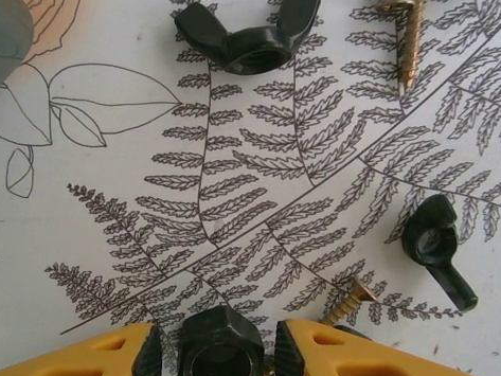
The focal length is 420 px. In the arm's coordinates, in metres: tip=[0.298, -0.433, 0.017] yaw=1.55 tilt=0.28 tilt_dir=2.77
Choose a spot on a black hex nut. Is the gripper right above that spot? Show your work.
Black hex nut: at (222, 348)
Where the gripper would land: (218, 340)
Error right in the picture ≈ 0.001 m
Error up in the picture ≈ -0.004 m
Picture right, in the arm's axes = (cos(yaw), sin(yaw)) = (cos(1.55), sin(1.55)) = (0.021, 1.000)
Picture up, in the arm's axes = (-sin(yaw), cos(yaw)) = (-1.000, 0.021)
Move = error right · picture right + error up · picture up = 0.001 · (0.021, 1.000) + (-0.004) · (-1.000, 0.021) = (0.004, 0.001) m
Target = tip + move = (0.298, -0.433) + (0.004, 0.001) = (0.302, -0.432) m
Distance to move = √(0.004² + 0.001²) = 0.004 m
Lined up (within 0.02 m)? 0.004 < 0.02, so yes
